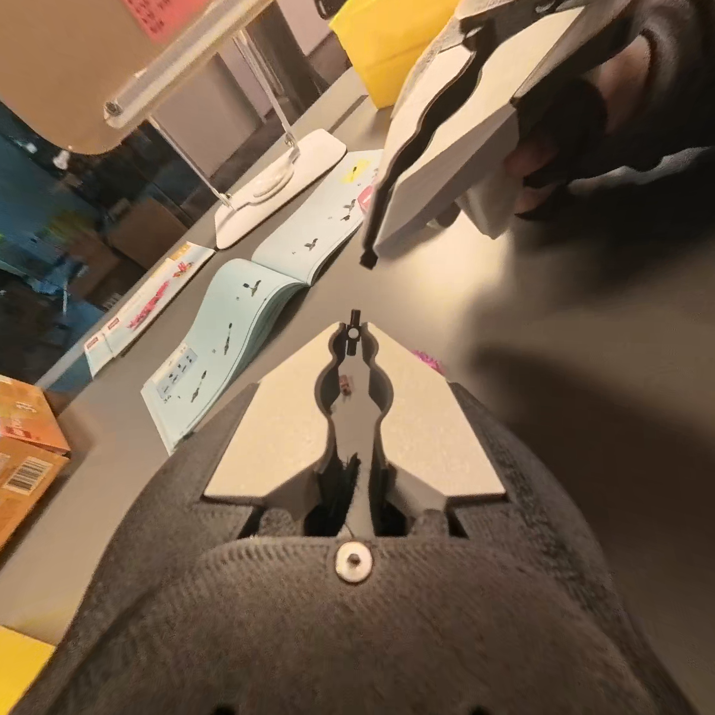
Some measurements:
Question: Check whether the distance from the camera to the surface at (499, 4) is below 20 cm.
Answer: Yes

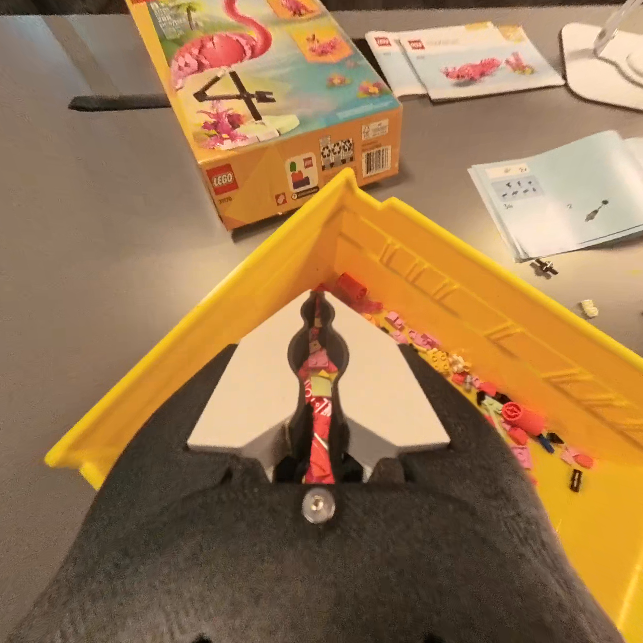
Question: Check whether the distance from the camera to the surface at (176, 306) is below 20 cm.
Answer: No

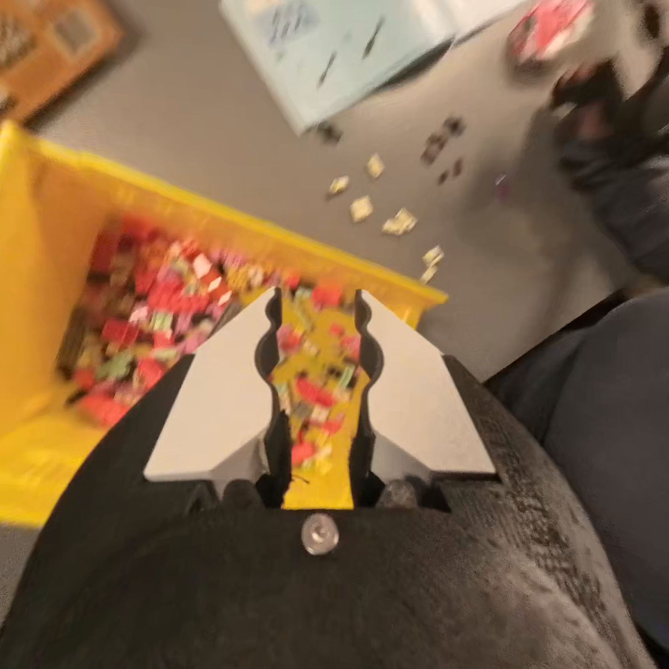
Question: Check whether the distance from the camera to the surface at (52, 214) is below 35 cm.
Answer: Yes

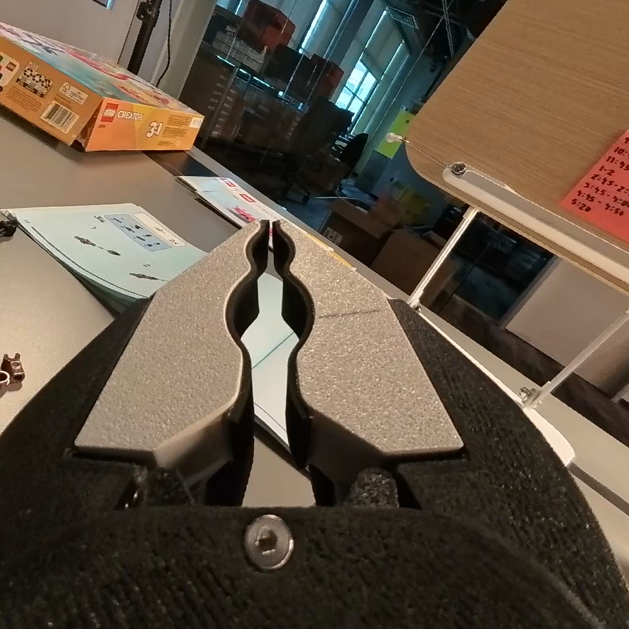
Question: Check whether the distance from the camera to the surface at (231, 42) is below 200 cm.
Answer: No

